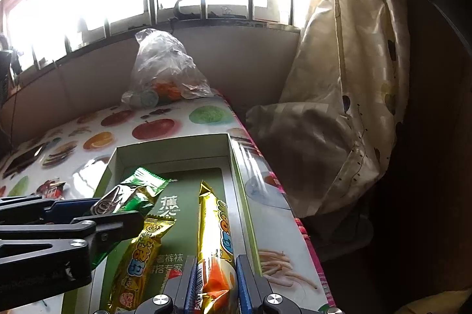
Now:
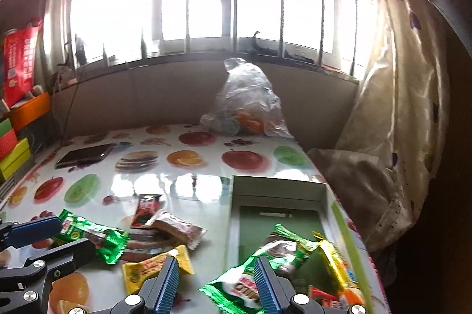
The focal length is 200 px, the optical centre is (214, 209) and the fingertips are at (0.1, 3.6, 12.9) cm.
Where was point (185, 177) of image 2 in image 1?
[92, 160]
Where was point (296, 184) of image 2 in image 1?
[188, 140]
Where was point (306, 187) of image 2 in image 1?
[204, 142]
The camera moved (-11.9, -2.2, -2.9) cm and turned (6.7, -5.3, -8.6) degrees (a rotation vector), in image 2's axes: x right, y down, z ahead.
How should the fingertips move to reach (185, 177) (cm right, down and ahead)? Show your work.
Same point in image 1: (92, 160)
Lens distortion: too large to triangulate
Depth ≈ 34.6 cm
Right of the camera ≈ -5.2 cm
Down from the camera ≈ -5.6 cm
From the fingertips = (right, down, depth) - fingertips = (-5.2, -5.6, 34.6) - (0.1, 3.6, 12.9) = (-5.3, -9.2, 21.7) cm
Between the fingers? no
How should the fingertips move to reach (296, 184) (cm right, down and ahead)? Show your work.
Same point in image 1: (188, 140)
Lens distortion: too large to triangulate
Depth ≈ 27.7 cm
Right of the camera ≈ 12.0 cm
Down from the camera ≈ -3.8 cm
From the fingertips = (right, down, depth) - fingertips = (12.0, -3.8, 27.7) - (0.1, 3.6, 12.9) = (11.9, -7.4, 14.8) cm
Between the fingers? no
